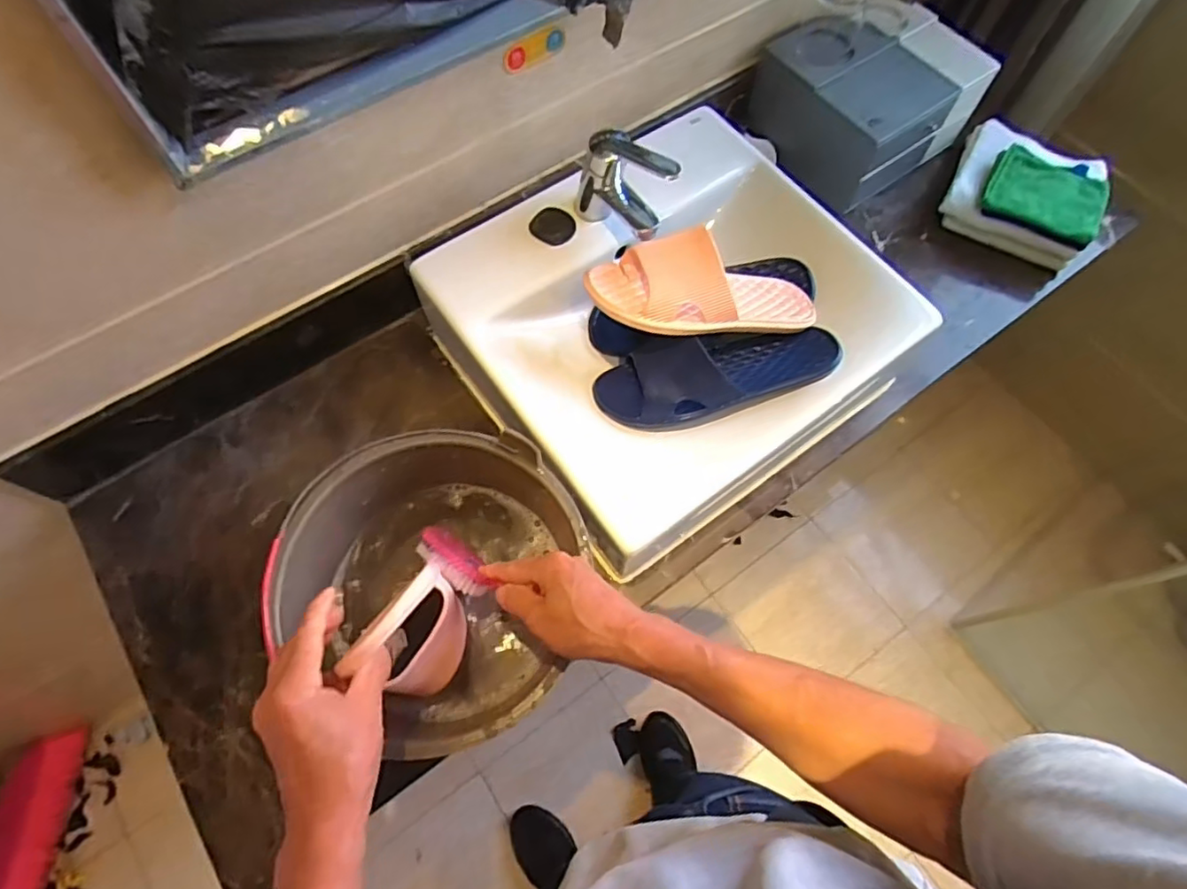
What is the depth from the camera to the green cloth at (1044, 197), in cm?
78.2
